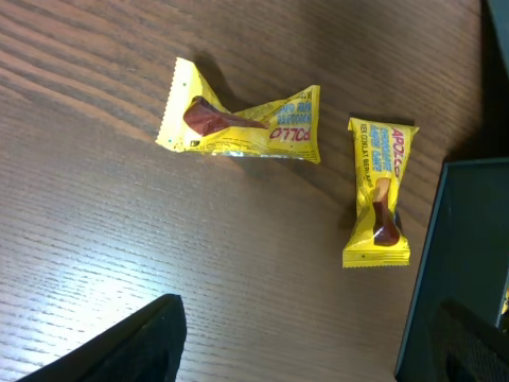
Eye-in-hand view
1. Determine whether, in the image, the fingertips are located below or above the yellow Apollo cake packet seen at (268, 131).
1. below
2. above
1
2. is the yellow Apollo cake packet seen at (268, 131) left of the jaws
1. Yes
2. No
1
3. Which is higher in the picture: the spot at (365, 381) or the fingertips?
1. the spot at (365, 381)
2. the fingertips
2
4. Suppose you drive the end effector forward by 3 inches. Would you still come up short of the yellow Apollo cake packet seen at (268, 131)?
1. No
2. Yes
2
